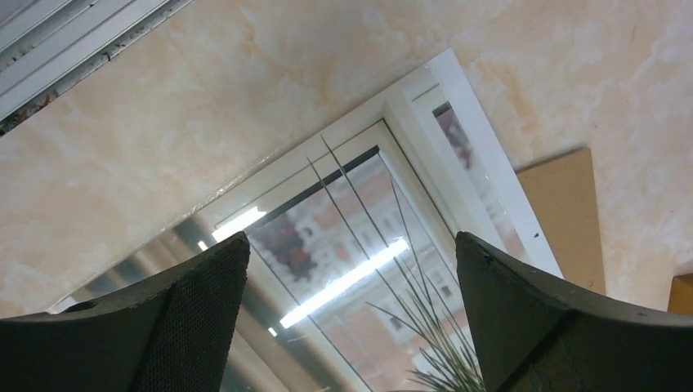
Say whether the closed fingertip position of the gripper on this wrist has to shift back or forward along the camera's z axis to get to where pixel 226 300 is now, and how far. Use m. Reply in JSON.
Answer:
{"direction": "back", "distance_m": 0.029}

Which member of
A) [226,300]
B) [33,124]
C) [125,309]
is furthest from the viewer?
[33,124]

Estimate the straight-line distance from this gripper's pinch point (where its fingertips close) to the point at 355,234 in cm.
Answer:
8.2

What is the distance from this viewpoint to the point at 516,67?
21.4 cm

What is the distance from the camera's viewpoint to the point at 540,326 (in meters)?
0.083

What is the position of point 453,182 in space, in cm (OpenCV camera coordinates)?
(6.6, -0.9, 22.9)

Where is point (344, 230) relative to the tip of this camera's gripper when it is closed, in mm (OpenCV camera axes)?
(-5, 3, 80)

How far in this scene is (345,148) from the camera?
0.704 ft

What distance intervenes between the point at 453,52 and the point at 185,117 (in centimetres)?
15.9

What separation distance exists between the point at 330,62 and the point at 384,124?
0.048 meters

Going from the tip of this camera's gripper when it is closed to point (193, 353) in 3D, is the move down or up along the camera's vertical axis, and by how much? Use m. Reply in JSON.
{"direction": "down", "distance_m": 0.023}

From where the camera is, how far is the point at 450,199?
232mm

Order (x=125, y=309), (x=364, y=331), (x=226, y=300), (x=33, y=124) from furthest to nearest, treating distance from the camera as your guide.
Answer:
(x=364, y=331), (x=33, y=124), (x=226, y=300), (x=125, y=309)

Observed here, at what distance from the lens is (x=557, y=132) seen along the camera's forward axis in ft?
0.752

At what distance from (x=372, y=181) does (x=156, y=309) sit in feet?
0.522

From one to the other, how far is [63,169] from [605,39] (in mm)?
333

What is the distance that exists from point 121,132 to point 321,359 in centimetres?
19.8

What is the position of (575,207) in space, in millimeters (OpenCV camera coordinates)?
(156, 8, 245)

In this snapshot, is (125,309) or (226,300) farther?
(226,300)

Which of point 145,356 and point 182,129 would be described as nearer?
point 145,356

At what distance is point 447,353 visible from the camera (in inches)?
10.61

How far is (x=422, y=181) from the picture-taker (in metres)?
0.227

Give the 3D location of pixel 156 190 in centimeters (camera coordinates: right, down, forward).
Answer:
(-11.6, -0.3, 20.8)

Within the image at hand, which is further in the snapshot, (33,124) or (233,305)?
(33,124)

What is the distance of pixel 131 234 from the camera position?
0.214m

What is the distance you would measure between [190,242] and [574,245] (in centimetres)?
26.5

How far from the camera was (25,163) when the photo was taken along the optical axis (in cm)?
19.7
